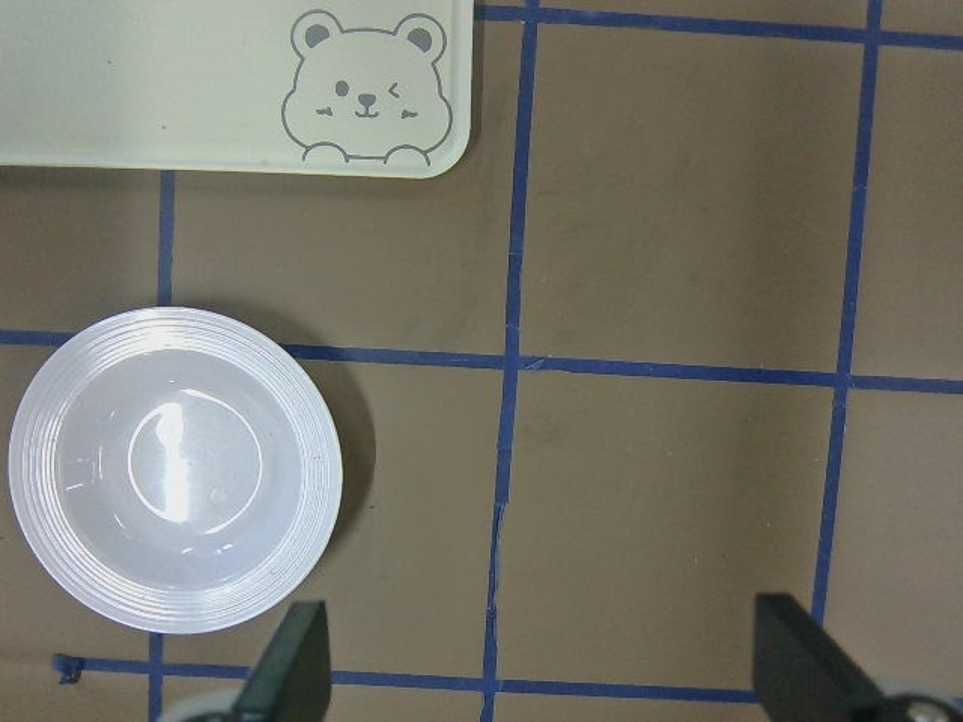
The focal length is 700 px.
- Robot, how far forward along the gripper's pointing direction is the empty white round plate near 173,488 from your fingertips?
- 33.2 centimetres.
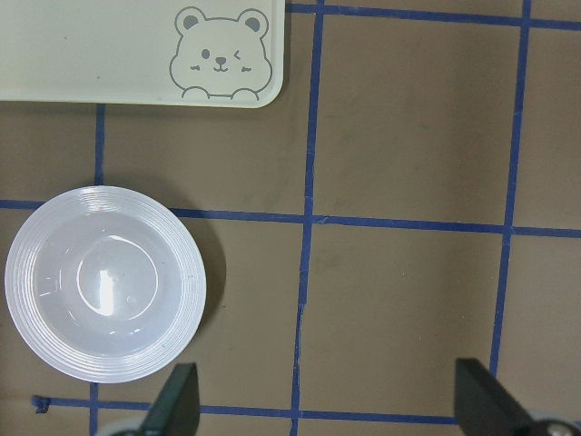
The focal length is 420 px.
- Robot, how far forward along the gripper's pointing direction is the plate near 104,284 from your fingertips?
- 33.2 centimetres.
